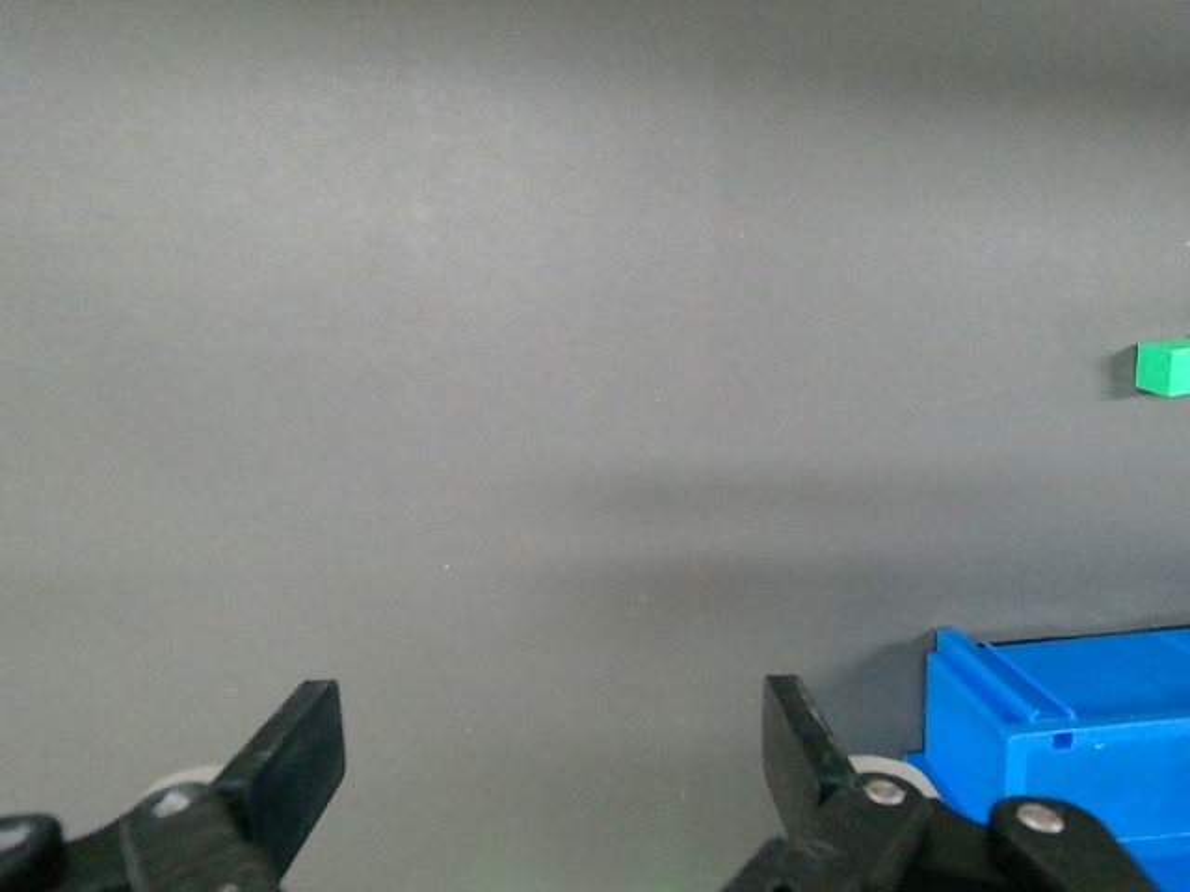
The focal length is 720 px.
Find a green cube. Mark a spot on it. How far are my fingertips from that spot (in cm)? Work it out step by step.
Where the fingertips would meet: pixel (555, 726), depth: about 16.4 cm
Green cube: pixel (1163, 361), depth: about 53.7 cm
Forward = object depth - fingertip depth = 53.7 - 16.4 = 37.3 cm
Right of the fingertips: about 43.3 cm
Down from the fingertips: about -13.2 cm
Straight-line distance = sqrt(forward^2 + right^2 + down^2) = sqrt(37.3^2 + 43.3^2 + (-13.2)^2) = 58.7 cm
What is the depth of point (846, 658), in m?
0.60
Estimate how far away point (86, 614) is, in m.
0.57
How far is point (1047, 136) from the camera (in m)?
0.53
